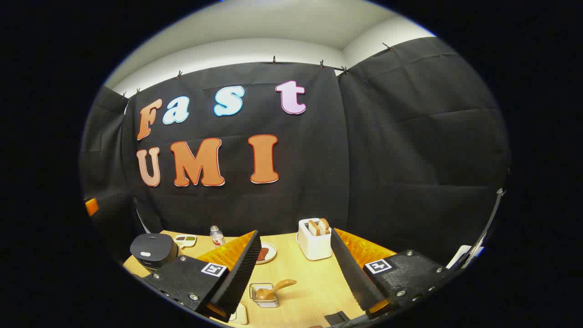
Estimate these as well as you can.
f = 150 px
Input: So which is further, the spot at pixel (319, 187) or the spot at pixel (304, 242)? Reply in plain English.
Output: The spot at pixel (319, 187) sits farther back.
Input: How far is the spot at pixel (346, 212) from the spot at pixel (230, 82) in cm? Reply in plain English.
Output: About 131.5 centimetres apart.
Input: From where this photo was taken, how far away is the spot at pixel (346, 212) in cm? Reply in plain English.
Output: About 95.7 centimetres.
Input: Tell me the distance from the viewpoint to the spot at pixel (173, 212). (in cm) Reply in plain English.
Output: 73.1 centimetres.
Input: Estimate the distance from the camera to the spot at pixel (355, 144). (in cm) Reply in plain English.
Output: Estimated at 89.0 centimetres.
